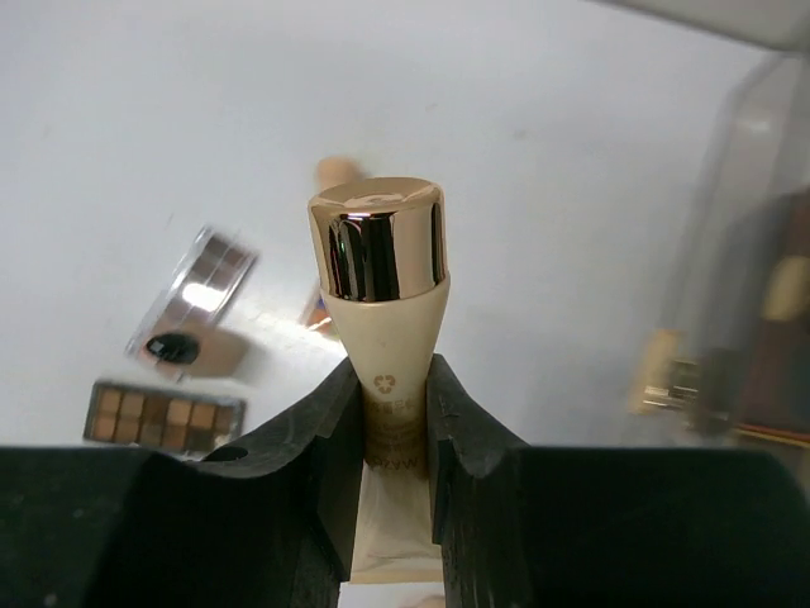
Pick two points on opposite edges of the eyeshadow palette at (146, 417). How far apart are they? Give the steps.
True size ≈ 13.2 cm
Endpoints: (89, 410), (240, 430)
Size in the image = √((240 − 89)² + (430 − 410)²) = 152 px
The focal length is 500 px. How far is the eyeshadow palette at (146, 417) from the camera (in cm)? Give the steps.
Depth = focal length × true size / size in the image = 500 × 13.2 / 152 = 43.4 cm
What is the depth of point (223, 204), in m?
0.44
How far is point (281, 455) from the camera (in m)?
0.07
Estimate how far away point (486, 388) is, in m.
0.41
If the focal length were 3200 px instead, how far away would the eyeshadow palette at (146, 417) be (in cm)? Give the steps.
Depth = focal length × true size / size in the image = 3200 × 13.2 / 152 = 277.9 cm
